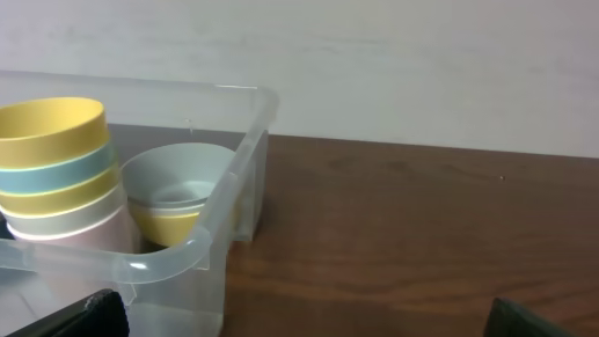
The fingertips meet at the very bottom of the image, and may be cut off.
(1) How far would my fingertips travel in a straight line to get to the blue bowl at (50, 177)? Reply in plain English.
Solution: roughly 196mm
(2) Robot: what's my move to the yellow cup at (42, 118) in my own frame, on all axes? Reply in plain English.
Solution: The fingertips need to go 178mm to the left, 8mm up and 180mm forward.
